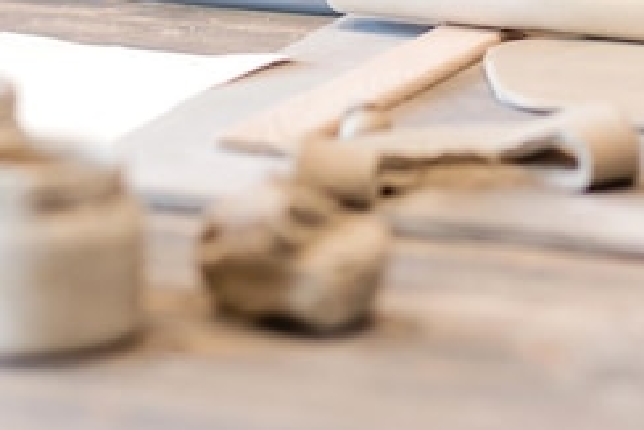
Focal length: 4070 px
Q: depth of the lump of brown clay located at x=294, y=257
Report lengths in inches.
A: 66.2 inches
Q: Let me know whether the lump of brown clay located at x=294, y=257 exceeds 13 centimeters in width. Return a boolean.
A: False
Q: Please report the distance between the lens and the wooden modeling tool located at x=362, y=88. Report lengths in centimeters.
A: 203.5 centimeters
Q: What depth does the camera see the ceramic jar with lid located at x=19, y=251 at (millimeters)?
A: 1621 millimeters
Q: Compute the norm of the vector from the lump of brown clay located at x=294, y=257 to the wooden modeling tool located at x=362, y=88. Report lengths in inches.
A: 14.2 inches
